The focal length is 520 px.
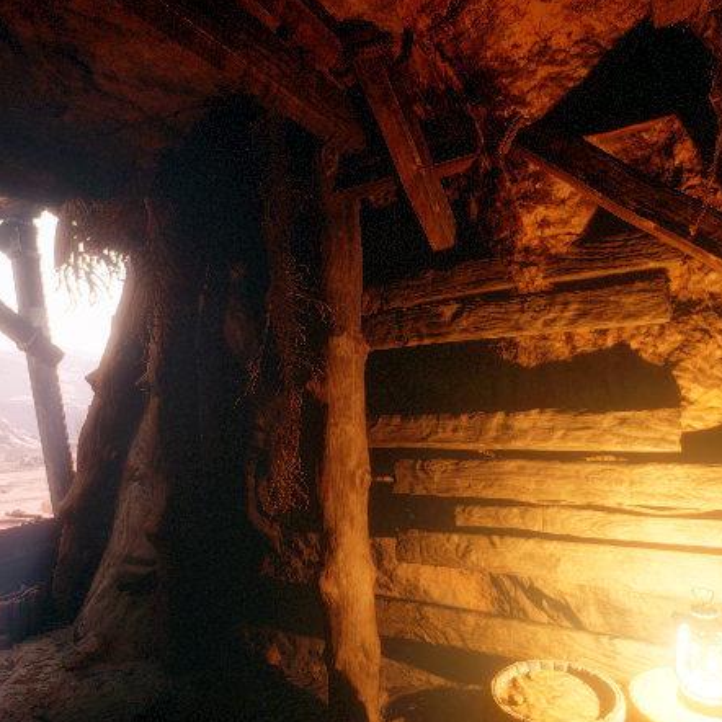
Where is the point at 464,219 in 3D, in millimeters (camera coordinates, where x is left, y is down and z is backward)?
(-706, -921, -3510)

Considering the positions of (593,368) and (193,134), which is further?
(193,134)

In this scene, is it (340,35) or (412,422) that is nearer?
(340,35)

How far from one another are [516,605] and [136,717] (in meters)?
2.96

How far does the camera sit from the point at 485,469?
3237 mm

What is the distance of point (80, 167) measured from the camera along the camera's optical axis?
174 inches

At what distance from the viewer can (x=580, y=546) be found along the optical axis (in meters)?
2.87

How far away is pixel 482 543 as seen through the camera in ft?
10.6

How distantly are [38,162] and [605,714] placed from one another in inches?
198

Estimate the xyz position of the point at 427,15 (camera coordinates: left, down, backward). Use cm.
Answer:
(-33, -160, -258)

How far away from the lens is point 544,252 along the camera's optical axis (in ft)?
10.0

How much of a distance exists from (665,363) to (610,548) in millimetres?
1095

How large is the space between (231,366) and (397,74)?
282 centimetres

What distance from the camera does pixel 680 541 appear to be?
259cm

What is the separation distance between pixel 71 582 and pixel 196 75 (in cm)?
522

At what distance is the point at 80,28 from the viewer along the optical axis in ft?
10.00

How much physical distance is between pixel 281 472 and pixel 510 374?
1.61 m

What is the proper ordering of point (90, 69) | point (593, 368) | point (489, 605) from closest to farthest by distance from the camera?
1. point (593, 368)
2. point (90, 69)
3. point (489, 605)

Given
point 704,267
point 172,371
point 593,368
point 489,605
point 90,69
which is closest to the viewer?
point 704,267

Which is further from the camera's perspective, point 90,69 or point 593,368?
point 90,69

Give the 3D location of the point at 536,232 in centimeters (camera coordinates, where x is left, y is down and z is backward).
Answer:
(-104, -74, -305)

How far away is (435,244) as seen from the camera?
352cm

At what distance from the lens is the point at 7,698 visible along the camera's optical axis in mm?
4349
